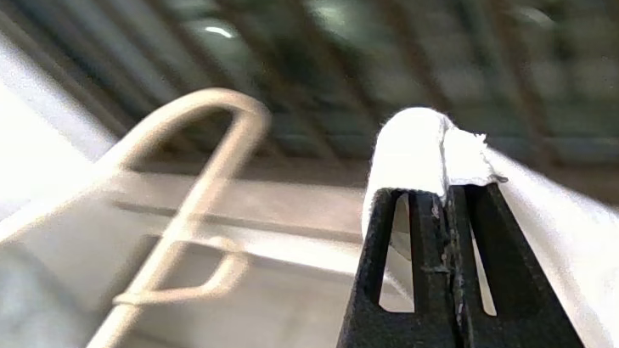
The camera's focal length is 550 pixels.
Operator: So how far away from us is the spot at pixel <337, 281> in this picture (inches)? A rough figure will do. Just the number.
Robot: 50
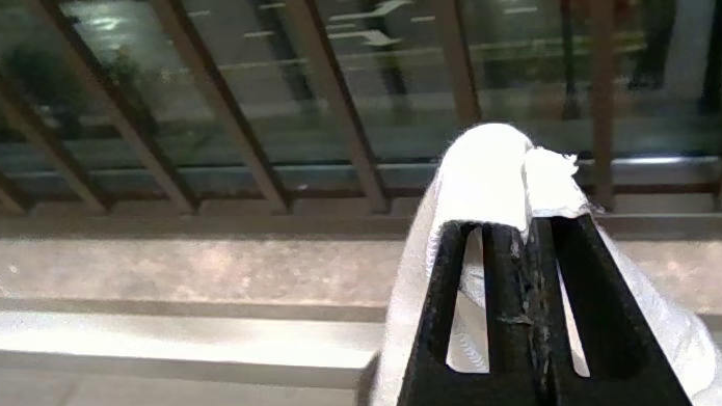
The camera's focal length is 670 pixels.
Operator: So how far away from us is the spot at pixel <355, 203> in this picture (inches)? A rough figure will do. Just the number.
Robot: 32
